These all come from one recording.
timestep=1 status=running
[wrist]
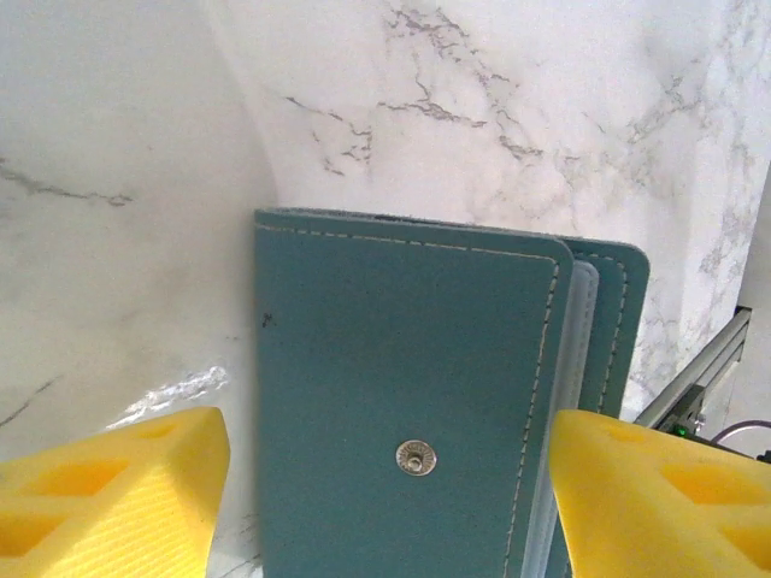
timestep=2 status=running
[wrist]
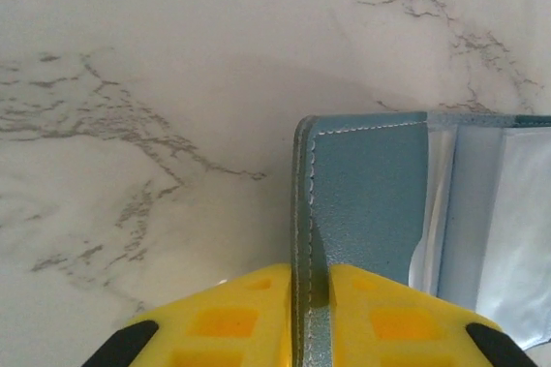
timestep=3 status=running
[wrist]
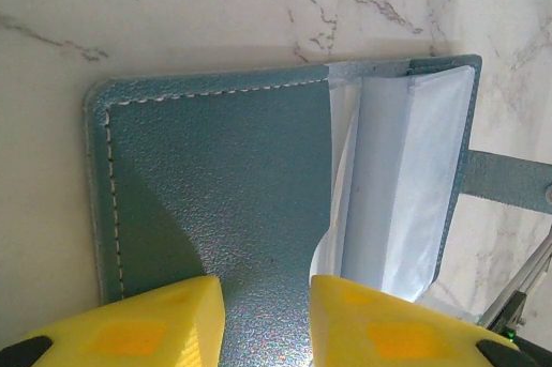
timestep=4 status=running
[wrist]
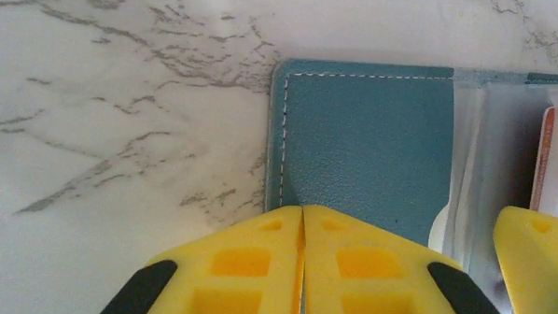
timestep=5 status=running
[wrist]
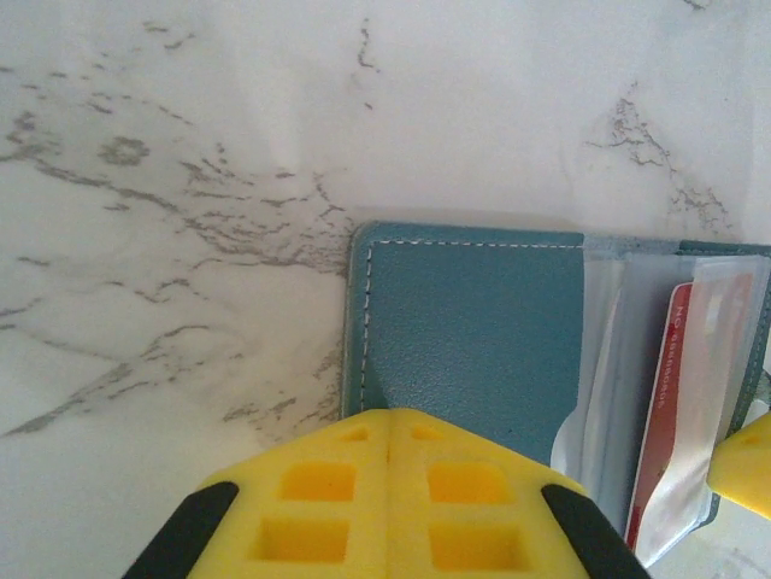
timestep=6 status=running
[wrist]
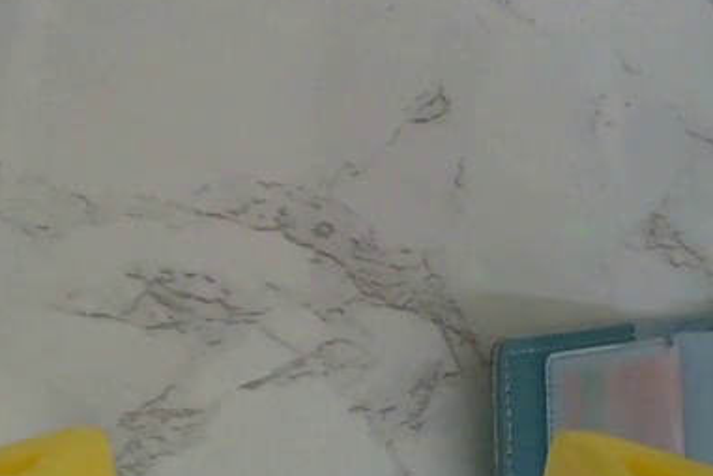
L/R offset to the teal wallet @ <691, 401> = right by 4 inches
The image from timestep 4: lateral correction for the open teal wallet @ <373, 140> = right
